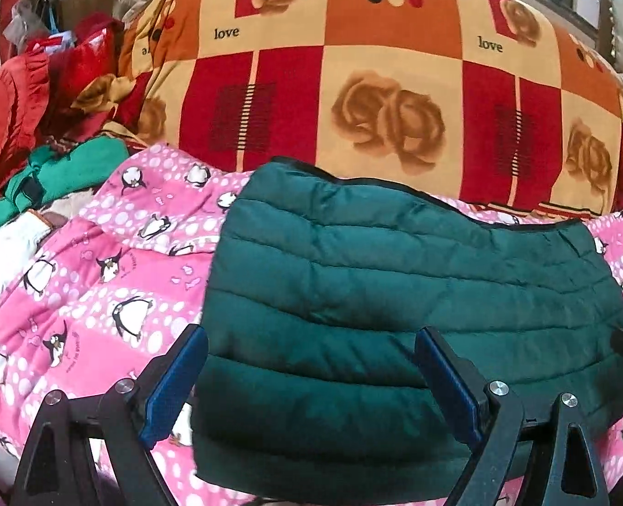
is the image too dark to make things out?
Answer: no, it's well lit
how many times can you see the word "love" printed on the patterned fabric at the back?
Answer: two
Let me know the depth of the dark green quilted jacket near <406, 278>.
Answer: The z-distance from the camera to the dark green quilted jacket near <406, 278> is 0.186 m.
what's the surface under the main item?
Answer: It's lying on a pink fabric with penguins and pale spots printed on it.
